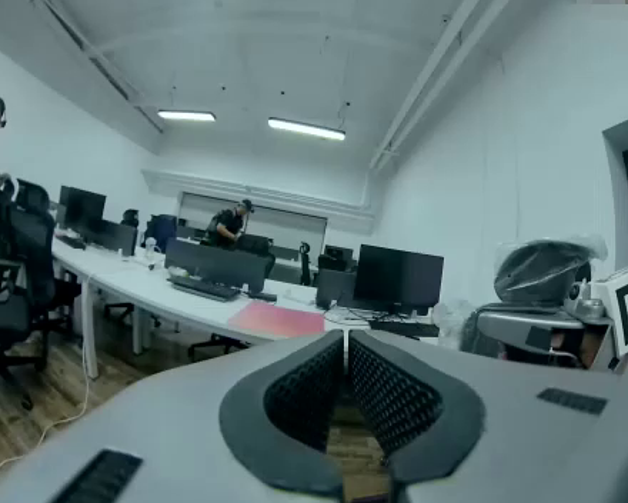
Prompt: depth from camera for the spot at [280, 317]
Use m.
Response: 1.15

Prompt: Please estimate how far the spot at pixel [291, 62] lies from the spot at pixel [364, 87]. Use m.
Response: 1.08

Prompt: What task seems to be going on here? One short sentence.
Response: It's not clear, but the empty gripper is facing an office desk area while someone stands in the background.

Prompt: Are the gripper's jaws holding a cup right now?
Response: No, they're empty.

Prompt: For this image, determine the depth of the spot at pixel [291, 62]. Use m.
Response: 2.26

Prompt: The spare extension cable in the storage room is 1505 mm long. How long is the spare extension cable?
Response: 1505 mm

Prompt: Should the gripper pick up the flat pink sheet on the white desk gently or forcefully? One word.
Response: Gently

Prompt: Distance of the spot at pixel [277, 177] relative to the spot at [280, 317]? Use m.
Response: 3.80

